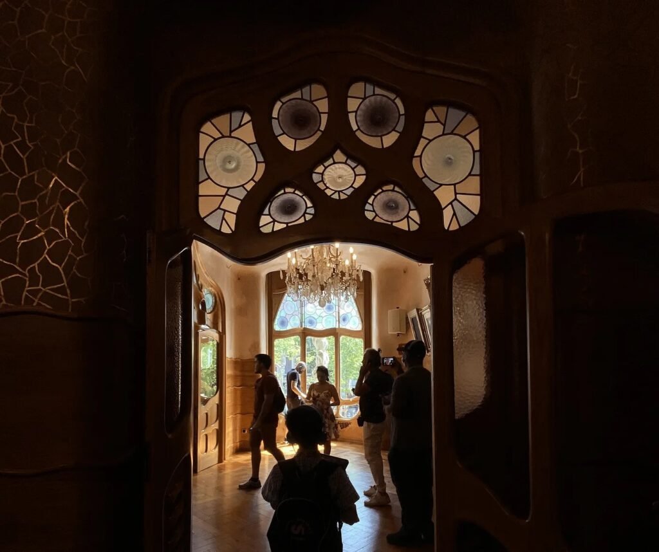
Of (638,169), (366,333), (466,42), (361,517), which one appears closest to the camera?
(638,169)

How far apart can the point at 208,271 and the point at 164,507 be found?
503cm

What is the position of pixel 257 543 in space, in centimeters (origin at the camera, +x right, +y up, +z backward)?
(-51, -189, -386)

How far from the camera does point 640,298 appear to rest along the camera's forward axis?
2.30 meters

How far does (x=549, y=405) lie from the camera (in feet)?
6.57

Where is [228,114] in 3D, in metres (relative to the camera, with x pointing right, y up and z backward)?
(-0.57, 0.91, -3.11)

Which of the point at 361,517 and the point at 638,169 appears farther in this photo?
the point at 361,517

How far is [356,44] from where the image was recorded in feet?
9.85

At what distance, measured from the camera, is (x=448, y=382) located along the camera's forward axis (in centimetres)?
252

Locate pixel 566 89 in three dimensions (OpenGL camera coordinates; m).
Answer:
(1.07, 0.84, -2.47)

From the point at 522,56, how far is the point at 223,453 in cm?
621

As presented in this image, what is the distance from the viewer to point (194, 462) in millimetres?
6359

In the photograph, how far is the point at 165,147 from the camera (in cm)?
297

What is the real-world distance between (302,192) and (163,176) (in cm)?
75

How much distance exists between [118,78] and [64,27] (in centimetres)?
32

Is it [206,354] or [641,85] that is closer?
[641,85]

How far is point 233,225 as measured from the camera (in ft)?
9.71

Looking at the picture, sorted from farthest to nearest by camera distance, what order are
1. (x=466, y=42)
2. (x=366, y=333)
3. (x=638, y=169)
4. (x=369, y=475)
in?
(x=366, y=333) → (x=369, y=475) → (x=466, y=42) → (x=638, y=169)

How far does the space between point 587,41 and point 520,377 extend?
5.07 feet

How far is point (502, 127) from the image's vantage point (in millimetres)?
2811

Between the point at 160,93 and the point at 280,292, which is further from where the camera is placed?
the point at 280,292

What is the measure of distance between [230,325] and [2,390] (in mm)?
6000

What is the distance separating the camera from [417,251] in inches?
111
